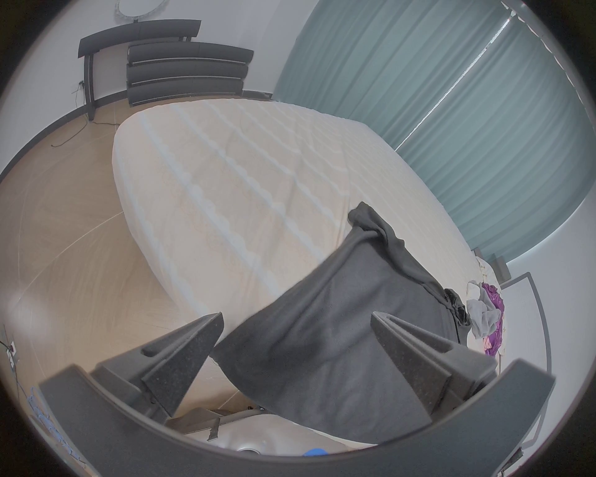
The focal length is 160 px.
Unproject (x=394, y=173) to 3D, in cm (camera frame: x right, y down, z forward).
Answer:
(43.2, -28.8, 62.0)

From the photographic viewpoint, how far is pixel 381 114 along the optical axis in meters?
1.149

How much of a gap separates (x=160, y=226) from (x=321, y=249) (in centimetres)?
20.4

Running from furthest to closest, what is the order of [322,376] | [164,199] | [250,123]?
[250,123]
[164,199]
[322,376]

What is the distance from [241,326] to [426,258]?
0.468m

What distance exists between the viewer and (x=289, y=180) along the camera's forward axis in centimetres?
26.0

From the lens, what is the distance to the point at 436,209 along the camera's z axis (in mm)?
762

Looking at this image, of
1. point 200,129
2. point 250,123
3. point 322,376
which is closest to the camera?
point 322,376

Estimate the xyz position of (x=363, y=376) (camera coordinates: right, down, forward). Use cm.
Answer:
(7.9, 16.6, 14.8)

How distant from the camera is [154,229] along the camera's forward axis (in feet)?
0.479

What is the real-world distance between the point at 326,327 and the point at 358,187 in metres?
0.311

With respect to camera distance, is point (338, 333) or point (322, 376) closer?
point (322, 376)

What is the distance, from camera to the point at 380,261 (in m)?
0.255

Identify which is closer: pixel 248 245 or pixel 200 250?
pixel 200 250

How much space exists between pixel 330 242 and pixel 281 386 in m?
0.189

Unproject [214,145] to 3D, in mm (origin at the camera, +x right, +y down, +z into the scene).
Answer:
(-140, -157, 229)

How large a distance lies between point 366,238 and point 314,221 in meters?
0.085

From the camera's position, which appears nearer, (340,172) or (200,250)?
(200,250)

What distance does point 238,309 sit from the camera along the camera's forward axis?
5.69 inches

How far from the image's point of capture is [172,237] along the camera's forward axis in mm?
148

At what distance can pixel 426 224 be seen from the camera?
504mm

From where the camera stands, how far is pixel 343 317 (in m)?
0.176
